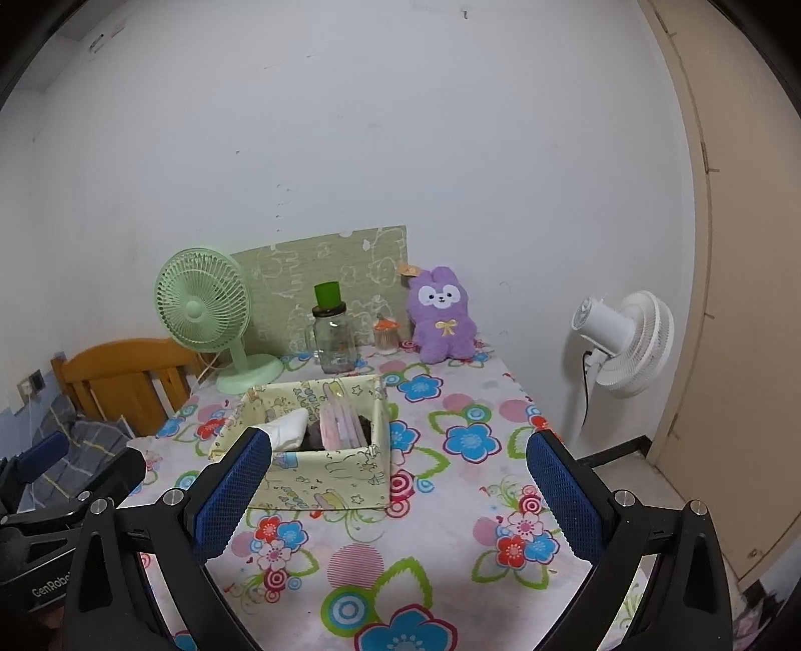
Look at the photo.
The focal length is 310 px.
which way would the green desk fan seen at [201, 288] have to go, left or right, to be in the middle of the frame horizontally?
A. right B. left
A.
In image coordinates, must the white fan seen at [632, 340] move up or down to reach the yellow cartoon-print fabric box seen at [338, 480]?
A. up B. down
B.
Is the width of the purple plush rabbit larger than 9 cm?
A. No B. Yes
B.
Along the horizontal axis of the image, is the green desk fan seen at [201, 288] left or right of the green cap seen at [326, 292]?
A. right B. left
B.
